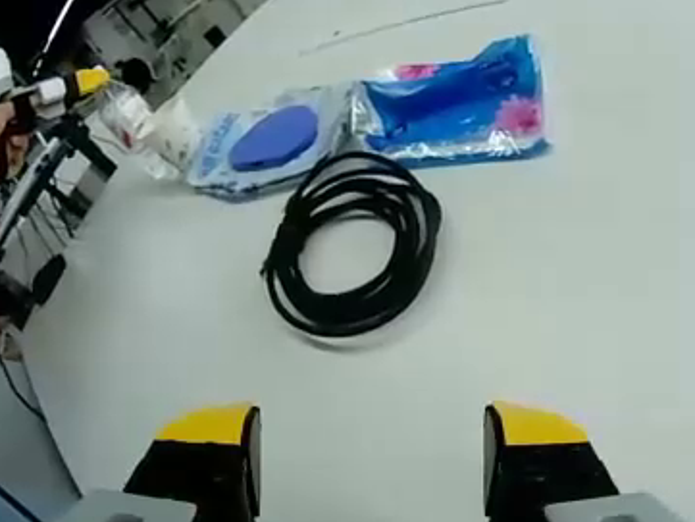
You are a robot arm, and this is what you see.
Q1. Is the blue packet at pixel (461,99) more in the foreground than pixel (101,299)?
A1. Yes

Q2. Would you say the blue disc at pixel (270,137) or pixel (316,391) is farther from the camera? Answer in a sentence.
A2. The blue disc at pixel (270,137) lies farther out.

Q3. Based on this photo, what's the distance between the bottle at pixel (120,118) and the blue disc at pixel (270,137)? Tell me briefly.
A3. Somewhere around 217 mm.

Q4. Judging by depth only, is pixel (484,185) nearer to the viewer than the bottle at pixel (120,118)?
A4. Yes

Q5. Determine the distance from the blue packet at pixel (461,99) to pixel (495,478). Tell me briefly.
A5. Estimated: 232 mm.

Q6. What's the distance to pixel (135,207) from the camera position? Answer in a sentence.
A6. That's 523 mm.

